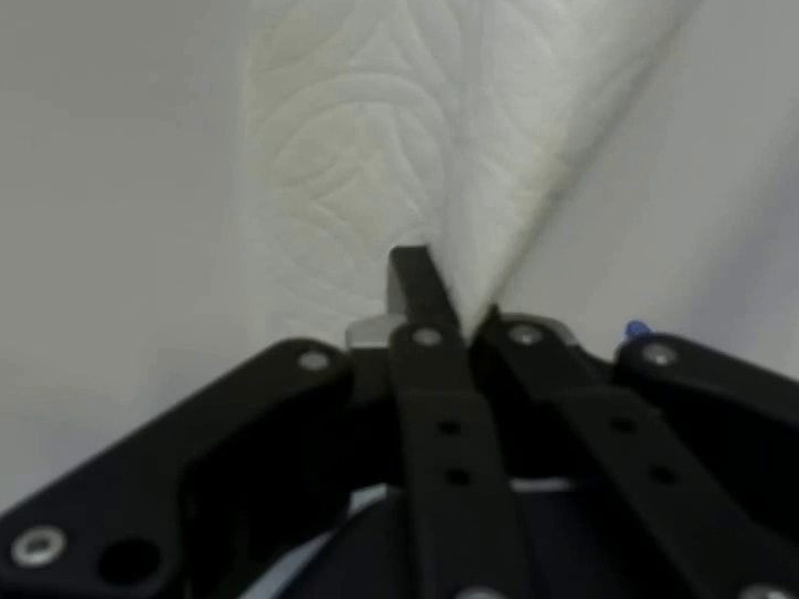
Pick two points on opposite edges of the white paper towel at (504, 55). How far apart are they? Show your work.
Real size ≈ 7.8 cm
Edge pixels: (246, 70), (661, 46)
Size in the image = √((661 − 246)² + (70 − 46)²) = 416 px
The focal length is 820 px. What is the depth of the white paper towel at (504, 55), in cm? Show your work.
Depth = focal length × real size ÷ size in the image = 820 × 7.8 ÷ 416 = 15.4 cm
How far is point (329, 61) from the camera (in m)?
0.162
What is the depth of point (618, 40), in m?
0.135
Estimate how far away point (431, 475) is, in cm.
8.8
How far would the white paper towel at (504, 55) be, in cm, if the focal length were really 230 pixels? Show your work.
Depth = focal length × real size ÷ size in the image = 230 × 7.8 ÷ 416 = 4.3 cm
